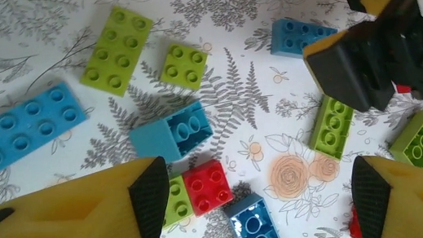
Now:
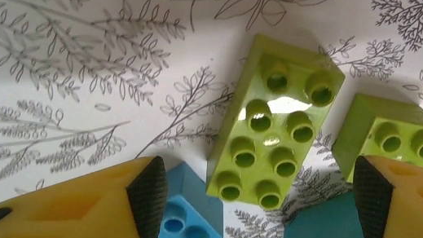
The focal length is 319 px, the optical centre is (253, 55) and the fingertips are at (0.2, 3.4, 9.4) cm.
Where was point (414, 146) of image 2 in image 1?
[190, 57]
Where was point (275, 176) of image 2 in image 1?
[119, 72]
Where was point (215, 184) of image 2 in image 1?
[85, 75]
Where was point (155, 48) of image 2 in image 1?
[61, 15]
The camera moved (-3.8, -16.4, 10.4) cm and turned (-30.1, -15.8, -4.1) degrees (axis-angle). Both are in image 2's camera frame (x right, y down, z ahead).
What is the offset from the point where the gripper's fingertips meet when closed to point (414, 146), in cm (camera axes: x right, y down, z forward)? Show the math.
Match in image 1: (190, 57)
Lens distortion: small
Corrected for the turn = (190, 57) rotated by (30.1, 15.8, 4.1) degrees = (285, -129)
Shift in y = -129 - 146 = -275 px
Pixels from centre = -129 - 55 = -184 px
Depth = (focal length * move down - pixels from centre * move ahead) / shift = (319 * (-16.4) - (-184) * 10.4) / (-275) = (-5231.6 - (-1913.6)) / (-275) = -3318 / (-275) = 12.1 cm
Right of the camera = (x - centre x) * depth / focal length = (414 - 253) * 12.1 / 319 = 6.1 cm
Down from the camera = (y - centre y) * depth / focal length = (146 - 55) * 12.1 / 319 = 3.5 cm
Offset = (right, down, depth) - fingertips = (6.1, 3.5, 12.1) - (0.2, 3.4, 9.4) = (5.9, 0.1, 2.7) cm
Would the fingertips close on that exact spot? no
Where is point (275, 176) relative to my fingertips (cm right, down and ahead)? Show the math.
Match in image 1: (119, 72)
Lens distortion: small
Corrected for the turn = (119, 72) rotated by (30.1, 15.8, 4.1) degrees = (211, -111)
Shift in y = -111 - 176 = -287 px
Pixels from centre = -111 - 55 = -166 px
Depth = (focal length * move down - pixels from centre * move ahead) / shift = (319 * (-16.4) - (-166) * 10.4) / (-287) = (-5231.6 - (-1726.4)) / (-287) = -3505.2 / (-287) = 12.2 cm
Right of the camera = (x - centre x) * depth / focal length = (275 - 253) * 12.2 / 319 = 0.8 cm
Down from the camera = (y - centre y) * depth / focal length = (176 - 55) * 12.2 / 319 = 4.6 cm
Offset = (right, down, depth) - fingertips = (0.8, 4.6, 12.2) - (0.2, 3.4, 9.4) = (0.6, 1.2, 2.8) cm
Would the fingertips close on that exact spot? no
